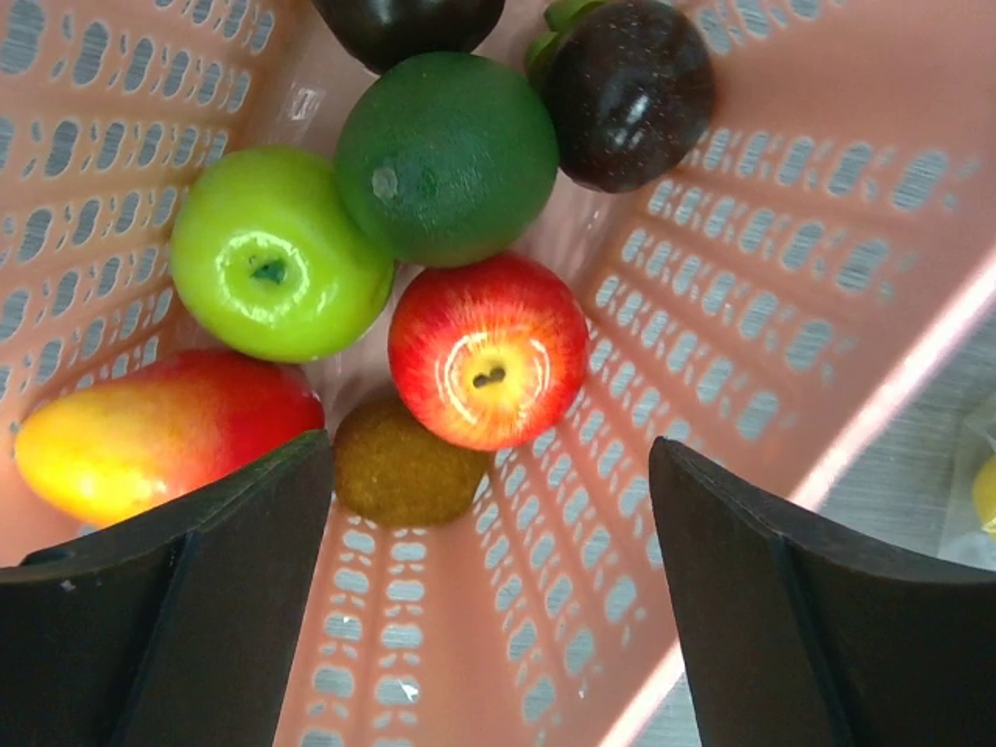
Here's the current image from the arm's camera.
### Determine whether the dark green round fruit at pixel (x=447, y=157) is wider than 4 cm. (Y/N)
Y.

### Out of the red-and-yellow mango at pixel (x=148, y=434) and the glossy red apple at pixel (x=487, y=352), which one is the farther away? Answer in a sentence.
Of the red-and-yellow mango at pixel (x=148, y=434) and the glossy red apple at pixel (x=487, y=352), the camera is farther from the glossy red apple.

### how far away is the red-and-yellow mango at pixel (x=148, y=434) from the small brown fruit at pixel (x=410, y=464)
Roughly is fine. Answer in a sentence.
A string stretched from the small brown fruit at pixel (x=410, y=464) to the red-and-yellow mango at pixel (x=148, y=434) would measure 11 cm.

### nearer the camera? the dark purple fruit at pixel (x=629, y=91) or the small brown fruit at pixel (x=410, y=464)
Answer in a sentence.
Comparing the dark purple fruit at pixel (x=629, y=91) and the small brown fruit at pixel (x=410, y=464), the smaller distance from the camera belongs to the dark purple fruit.

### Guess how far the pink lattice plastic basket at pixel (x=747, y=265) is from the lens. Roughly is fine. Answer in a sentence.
The image puts the pink lattice plastic basket at pixel (x=747, y=265) at a depth of 19 cm.

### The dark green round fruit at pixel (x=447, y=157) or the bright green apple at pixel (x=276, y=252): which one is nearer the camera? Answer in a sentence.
Of the dark green round fruit at pixel (x=447, y=157) and the bright green apple at pixel (x=276, y=252), nearest the camera position is the dark green round fruit.

